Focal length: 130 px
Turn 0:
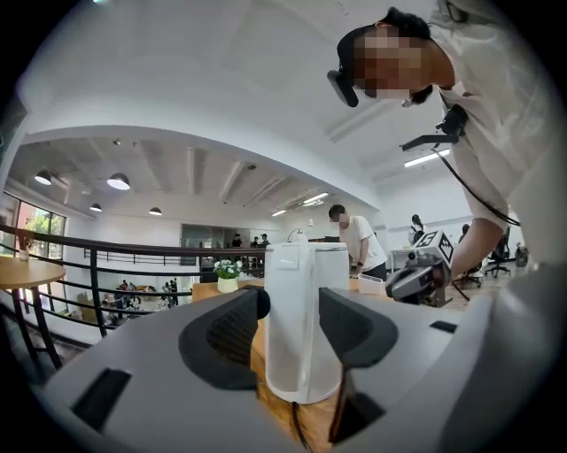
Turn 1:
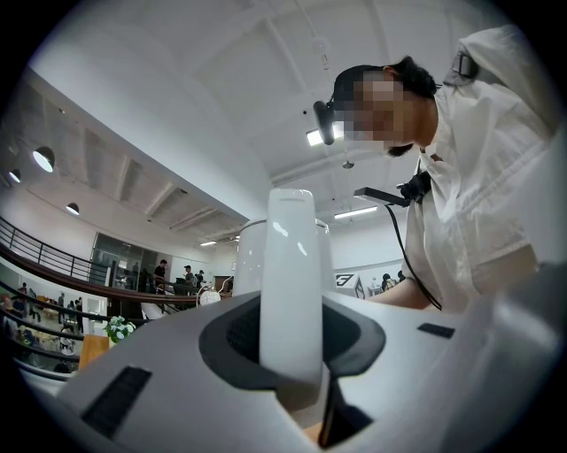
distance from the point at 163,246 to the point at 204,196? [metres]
about 5.63m
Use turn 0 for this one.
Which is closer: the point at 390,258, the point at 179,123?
the point at 179,123
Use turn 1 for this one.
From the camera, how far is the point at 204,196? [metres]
about 1.58m
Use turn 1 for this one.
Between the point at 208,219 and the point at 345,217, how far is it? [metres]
about 5.48m
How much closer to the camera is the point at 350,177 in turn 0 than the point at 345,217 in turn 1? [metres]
1.67m
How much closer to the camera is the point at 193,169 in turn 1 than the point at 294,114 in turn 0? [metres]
0.84m
